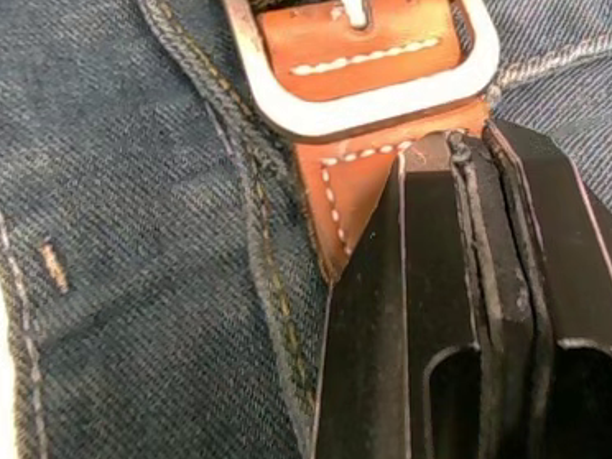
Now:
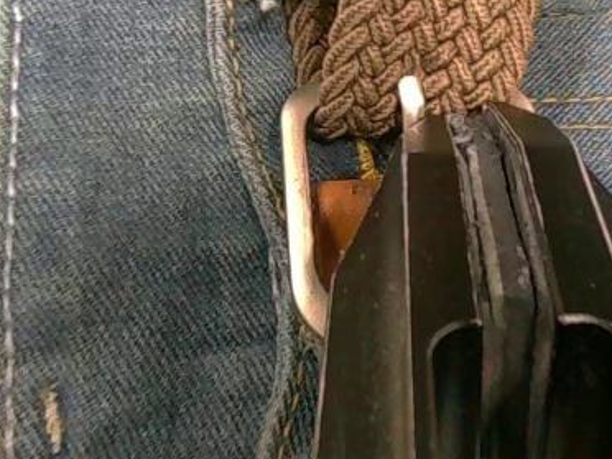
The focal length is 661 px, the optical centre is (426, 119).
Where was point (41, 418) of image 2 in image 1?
[44, 267]
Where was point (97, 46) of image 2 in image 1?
out of view
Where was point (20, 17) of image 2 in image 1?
out of view
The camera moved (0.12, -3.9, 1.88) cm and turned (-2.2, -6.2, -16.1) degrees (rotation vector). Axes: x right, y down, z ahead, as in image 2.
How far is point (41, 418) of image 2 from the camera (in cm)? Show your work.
In image 1: (44, 267)
Lens distortion: small
Corrected for the turn = (44, 267) rotated by (2.2, 6.2, 16.1) degrees = (114, 138)
Disparity in y = 138 - 418 = -280 px
Pixels from centre = 138 - 119 = 19 px
Depth = (focal length * move down - pixels from centre * move ahead) / disparity = (661 * (-3.9) - 19 * 1.88) / (-280) = (-2577.9 - 35.72) / (-280) = -2613.62 / (-280) = 9.3 cm
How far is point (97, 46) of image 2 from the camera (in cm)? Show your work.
In image 1: out of view, so can't triangulate
Depth ≈ 11.6 cm
